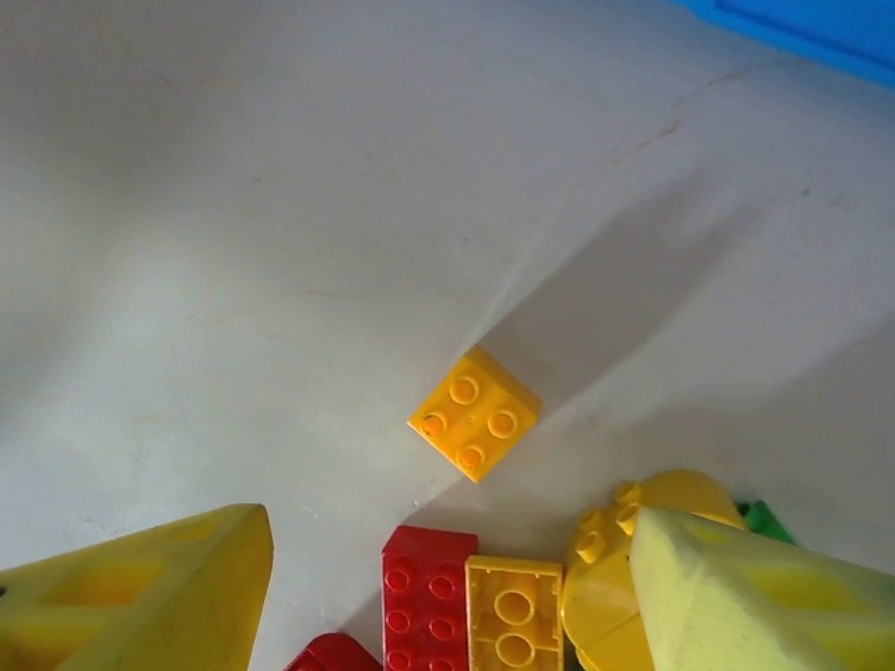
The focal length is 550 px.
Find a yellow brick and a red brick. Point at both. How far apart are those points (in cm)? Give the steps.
Yellow brick: at (513, 615), depth ≈ 18.4 cm
Red brick: at (427, 594), depth ≈ 19.1 cm
Offset in the image plane ≈ 3.0 cm
Depth offset = 19.1 - 18.4 = 0.7 cm
Straight-line distance = √(offset in the image plane² + depth offset²) = √(3.0² + 0.7²) = 3.1 cm
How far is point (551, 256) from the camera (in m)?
0.183
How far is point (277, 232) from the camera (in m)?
0.206
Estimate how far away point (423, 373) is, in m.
0.201
